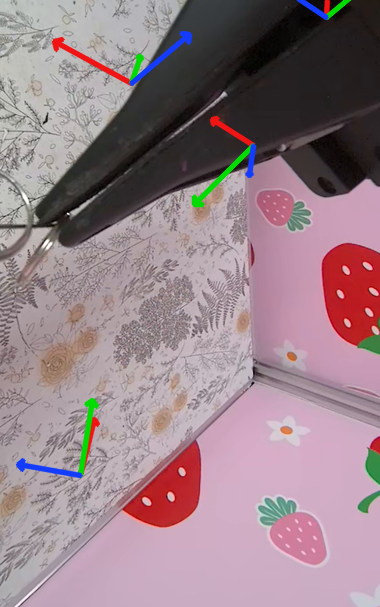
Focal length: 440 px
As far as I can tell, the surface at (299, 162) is 149 mm from the camera.
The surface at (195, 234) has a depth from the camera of 612 mm.
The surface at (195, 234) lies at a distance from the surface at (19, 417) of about 311 mm.
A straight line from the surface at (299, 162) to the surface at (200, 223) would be 473 mm long.
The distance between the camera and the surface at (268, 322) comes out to 860 mm.
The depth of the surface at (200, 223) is 617 mm.
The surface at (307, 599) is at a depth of 566 mm.
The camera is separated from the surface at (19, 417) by 459 mm.
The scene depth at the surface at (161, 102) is 94 mm.
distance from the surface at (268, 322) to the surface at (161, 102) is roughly 782 mm
